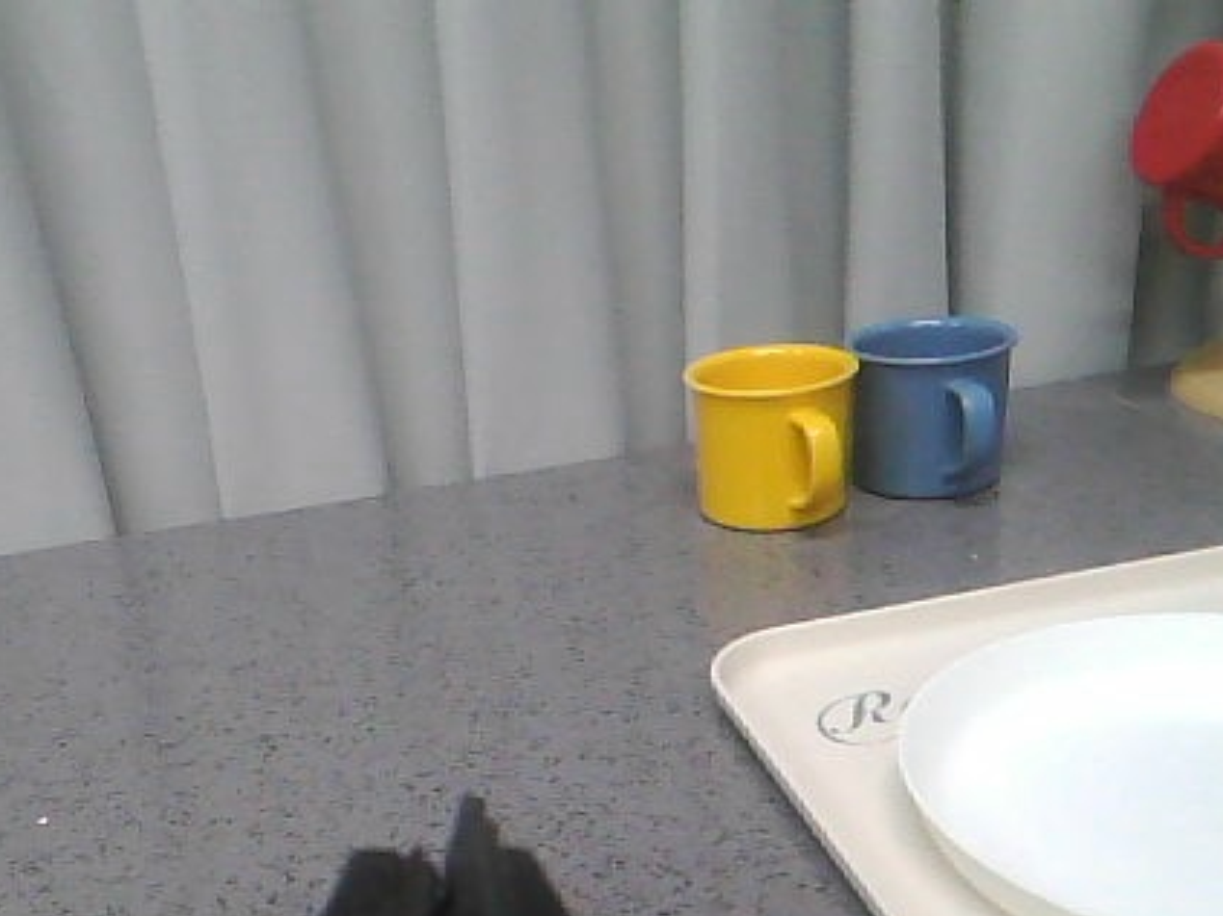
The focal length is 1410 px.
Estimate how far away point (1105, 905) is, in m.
0.374
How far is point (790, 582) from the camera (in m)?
0.595
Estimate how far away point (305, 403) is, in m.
0.734
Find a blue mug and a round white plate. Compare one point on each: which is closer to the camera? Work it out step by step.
Blue mug: pixel (938, 374), depth ≈ 62.6 cm
Round white plate: pixel (1149, 781), depth ≈ 42.1 cm
Depths: 42.1 < 62.6
Answer: round white plate
